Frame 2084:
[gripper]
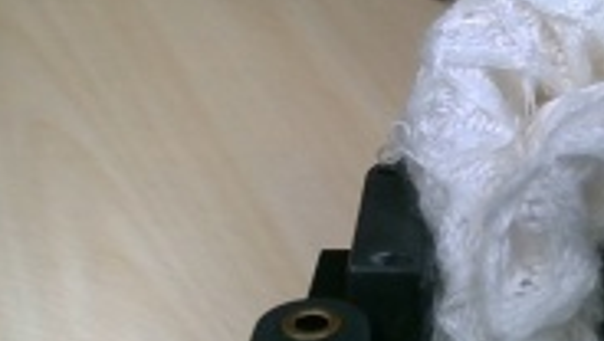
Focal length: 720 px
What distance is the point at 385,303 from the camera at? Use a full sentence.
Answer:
The range from the camera to the point at 385,303 is 3.0 inches.
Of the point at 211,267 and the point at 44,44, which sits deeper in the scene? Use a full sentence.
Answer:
Ranking the point at 211,267 and the point at 44,44 by depth, the farther comes out as the point at 44,44.
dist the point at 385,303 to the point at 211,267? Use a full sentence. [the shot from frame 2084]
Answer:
Measured in 3D, the distance from the point at 385,303 to the point at 211,267 is 3.7 inches.
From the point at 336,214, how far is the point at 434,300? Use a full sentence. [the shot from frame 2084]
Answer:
From the point at 336,214 to the point at 434,300 it is 3.5 inches.
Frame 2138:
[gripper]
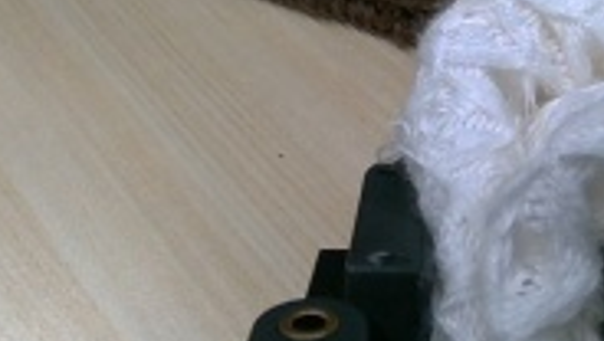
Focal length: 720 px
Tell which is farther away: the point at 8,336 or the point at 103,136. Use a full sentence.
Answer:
Of the two, the point at 8,336 and the point at 103,136, the farther is the point at 103,136.
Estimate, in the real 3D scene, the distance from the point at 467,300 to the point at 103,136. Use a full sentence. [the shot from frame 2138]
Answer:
The point at 467,300 and the point at 103,136 sit about 5.2 inches from each other.
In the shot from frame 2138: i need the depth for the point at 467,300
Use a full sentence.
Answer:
From where the picture was taken, the point at 467,300 is about 3.0 inches away.
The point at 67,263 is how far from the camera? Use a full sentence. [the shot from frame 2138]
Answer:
From where the picture was taken, the point at 67,263 is about 6.7 inches away.
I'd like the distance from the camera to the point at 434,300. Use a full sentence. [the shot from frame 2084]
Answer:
The range from the camera to the point at 434,300 is 3.1 inches.
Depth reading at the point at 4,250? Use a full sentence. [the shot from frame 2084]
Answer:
The depth of the point at 4,250 is 6.9 inches.
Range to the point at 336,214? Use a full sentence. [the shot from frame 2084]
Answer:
By my estimate, the point at 336,214 is 6.6 inches from the camera.
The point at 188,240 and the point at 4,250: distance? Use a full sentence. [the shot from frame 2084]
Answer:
The segment joining the point at 188,240 and the point at 4,250 has a length of 1.6 inches.
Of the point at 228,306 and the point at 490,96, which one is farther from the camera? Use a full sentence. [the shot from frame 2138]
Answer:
Of the point at 490,96 and the point at 228,306, the one with the larger depth is the point at 228,306.
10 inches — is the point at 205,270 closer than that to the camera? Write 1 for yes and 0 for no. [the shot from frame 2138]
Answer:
1
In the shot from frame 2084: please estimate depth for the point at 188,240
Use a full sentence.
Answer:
The point at 188,240 is at a depth of 6.6 inches.
